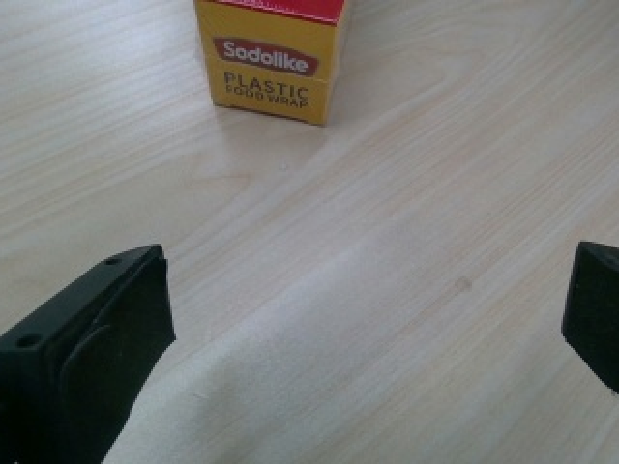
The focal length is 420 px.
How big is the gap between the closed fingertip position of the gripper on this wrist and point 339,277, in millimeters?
41

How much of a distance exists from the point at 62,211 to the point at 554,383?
7.24 inches

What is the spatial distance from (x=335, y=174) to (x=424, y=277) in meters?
0.055

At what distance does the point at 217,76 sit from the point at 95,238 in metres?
0.079

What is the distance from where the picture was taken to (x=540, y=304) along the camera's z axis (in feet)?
0.505

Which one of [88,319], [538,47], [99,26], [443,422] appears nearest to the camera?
[88,319]

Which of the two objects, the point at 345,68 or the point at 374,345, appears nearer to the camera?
the point at 374,345

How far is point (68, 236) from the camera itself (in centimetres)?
15.0

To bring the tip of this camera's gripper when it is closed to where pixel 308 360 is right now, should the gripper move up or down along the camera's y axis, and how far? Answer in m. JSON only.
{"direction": "down", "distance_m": 0.035}

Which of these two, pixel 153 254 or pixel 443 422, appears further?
pixel 443 422

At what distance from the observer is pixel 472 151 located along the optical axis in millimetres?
187

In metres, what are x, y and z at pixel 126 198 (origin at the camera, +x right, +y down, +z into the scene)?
(-0.068, -0.013, 0.160)

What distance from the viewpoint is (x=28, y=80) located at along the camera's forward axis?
182 mm

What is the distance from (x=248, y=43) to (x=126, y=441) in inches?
5.45

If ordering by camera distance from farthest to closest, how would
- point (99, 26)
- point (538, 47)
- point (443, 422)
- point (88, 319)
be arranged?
point (538, 47)
point (99, 26)
point (443, 422)
point (88, 319)

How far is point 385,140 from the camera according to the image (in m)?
0.185

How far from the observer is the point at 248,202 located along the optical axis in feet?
0.539

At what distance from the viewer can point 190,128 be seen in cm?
17.8

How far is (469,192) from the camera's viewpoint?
0.176 meters

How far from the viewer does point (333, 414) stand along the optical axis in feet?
0.429

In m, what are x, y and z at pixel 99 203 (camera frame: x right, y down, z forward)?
(-0.077, -0.010, 0.158)

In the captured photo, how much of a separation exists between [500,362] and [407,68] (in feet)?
0.474

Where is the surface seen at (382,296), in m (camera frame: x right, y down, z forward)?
(0.026, 0.023, 0.151)

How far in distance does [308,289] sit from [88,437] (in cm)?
9.2

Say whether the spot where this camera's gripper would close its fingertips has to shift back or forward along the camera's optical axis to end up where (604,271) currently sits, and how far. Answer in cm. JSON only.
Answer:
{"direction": "back", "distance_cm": 3.5}

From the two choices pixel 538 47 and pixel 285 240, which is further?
pixel 538 47

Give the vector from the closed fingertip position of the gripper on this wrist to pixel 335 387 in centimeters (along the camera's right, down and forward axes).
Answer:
(-0.5, 4.3, 2.2)
